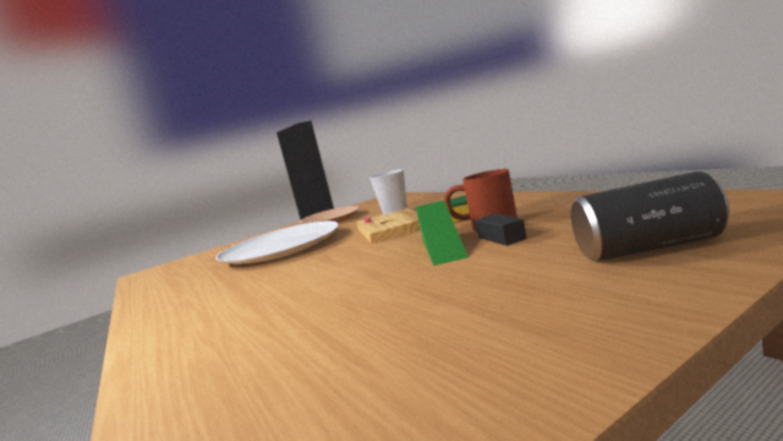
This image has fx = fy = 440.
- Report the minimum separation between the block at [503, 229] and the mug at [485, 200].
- 1 centimeter
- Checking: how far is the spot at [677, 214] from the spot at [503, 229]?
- 19 centimeters
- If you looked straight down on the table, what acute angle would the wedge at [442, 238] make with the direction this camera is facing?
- 1°
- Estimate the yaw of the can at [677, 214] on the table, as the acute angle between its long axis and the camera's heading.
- 85°
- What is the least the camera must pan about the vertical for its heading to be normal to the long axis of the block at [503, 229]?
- 71°
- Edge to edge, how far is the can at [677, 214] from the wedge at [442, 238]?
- 13 centimeters
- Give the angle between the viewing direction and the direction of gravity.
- 79°
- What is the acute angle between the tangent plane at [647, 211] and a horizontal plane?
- 66°
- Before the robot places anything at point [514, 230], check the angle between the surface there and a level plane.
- 90°
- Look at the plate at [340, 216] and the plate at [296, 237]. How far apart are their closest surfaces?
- 3 centimeters
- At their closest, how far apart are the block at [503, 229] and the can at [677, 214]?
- 9 centimeters
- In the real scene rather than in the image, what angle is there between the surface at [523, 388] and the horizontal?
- 0°
